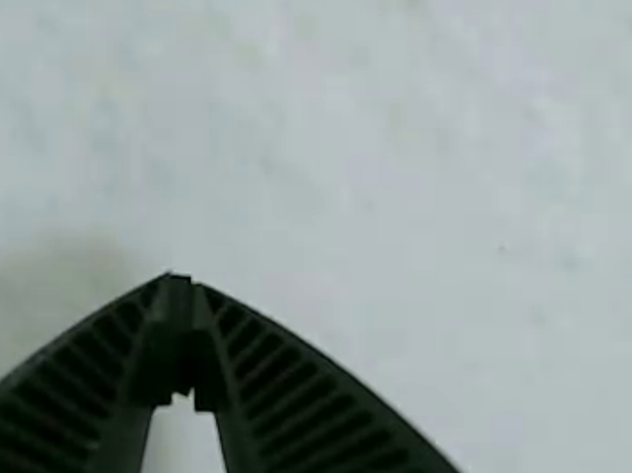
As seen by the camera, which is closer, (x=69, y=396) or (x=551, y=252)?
(x=69, y=396)

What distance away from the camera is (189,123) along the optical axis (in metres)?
0.142

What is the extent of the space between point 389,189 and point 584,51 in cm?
4.3

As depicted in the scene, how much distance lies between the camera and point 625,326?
5.71 inches

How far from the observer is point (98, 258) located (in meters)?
0.139

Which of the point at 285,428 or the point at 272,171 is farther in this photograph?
the point at 272,171

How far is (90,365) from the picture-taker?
104mm

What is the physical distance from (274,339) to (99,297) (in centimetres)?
4.2

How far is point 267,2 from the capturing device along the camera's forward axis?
14.5 centimetres

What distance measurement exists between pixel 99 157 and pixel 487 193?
0.224ft

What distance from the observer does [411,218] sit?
5.67 inches

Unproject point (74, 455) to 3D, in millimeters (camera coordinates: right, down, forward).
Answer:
(-27, 25, 91)

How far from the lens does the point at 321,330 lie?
5.57 inches

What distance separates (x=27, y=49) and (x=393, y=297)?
0.079 metres

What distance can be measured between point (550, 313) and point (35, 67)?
100mm

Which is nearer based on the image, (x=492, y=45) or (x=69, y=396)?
(x=69, y=396)

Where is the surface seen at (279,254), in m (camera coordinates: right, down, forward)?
(-0.006, 0.003, 0.142)

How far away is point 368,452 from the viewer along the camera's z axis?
0.303ft

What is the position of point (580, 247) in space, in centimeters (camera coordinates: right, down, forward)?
(4.5, 0.2, 14.6)

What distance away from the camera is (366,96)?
0.476 ft

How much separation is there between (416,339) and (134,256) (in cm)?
5.1
